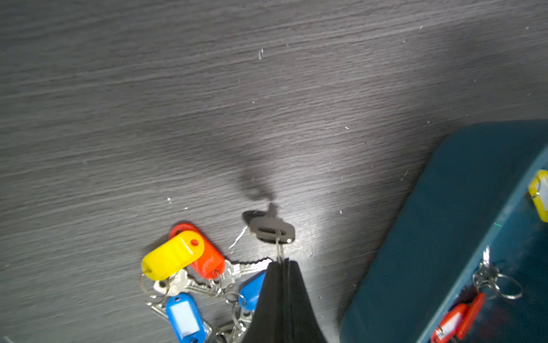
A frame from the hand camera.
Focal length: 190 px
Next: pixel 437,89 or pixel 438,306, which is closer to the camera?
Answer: Pixel 438,306
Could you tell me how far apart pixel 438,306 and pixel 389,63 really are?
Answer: About 14.4 centimeters
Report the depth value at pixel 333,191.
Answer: About 15.1 centimeters
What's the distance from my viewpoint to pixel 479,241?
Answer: About 9.9 centimeters
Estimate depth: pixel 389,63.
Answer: About 13.6 centimeters
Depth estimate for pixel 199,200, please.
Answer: About 14.0 centimeters
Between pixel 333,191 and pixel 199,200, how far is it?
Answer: About 10.2 centimeters
